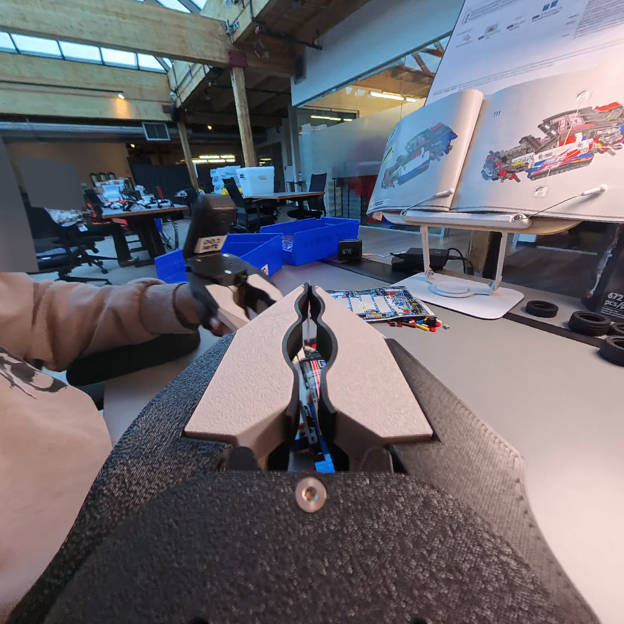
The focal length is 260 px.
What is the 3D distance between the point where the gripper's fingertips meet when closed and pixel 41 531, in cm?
23.5

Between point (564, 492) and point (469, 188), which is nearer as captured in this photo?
point (564, 492)

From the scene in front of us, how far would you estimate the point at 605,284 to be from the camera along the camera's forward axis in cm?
42.1

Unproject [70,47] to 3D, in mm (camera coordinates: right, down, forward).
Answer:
(-4581, -5020, 4970)

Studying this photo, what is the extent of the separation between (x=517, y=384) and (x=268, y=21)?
21.873 ft

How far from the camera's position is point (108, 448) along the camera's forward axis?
0.850 feet

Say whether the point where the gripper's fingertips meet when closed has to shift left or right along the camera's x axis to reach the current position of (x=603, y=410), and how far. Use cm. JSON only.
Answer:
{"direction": "right", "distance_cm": 30.4}

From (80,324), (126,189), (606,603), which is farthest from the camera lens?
(126,189)

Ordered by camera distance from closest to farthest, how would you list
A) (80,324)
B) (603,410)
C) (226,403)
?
(226,403)
(603,410)
(80,324)

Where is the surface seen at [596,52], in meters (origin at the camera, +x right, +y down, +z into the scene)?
(0.391, -0.355, 0.359)

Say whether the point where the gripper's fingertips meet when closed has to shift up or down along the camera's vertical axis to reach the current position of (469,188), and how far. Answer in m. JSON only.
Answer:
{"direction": "up", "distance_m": 0.193}

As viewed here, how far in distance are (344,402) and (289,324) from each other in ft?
0.131

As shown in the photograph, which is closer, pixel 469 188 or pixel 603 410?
pixel 603 410

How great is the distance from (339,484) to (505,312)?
1.746 ft

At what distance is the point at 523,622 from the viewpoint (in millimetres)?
37

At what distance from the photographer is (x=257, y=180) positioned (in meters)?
4.475

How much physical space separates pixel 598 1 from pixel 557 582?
686mm

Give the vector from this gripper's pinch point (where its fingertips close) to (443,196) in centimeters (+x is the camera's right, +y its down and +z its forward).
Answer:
(23.3, -19.1, 31.2)

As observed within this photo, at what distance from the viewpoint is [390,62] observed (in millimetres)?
3834

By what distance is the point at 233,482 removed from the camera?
0.051 meters

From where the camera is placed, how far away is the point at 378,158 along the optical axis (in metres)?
4.612

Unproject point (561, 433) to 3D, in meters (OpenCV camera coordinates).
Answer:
(0.241, 0.118, 0.253)

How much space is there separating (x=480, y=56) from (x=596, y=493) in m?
0.659

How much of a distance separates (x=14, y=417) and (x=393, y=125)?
5.329 metres

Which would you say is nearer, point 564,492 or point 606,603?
point 606,603

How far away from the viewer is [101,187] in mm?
3790

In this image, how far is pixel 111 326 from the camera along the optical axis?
38.2 centimetres
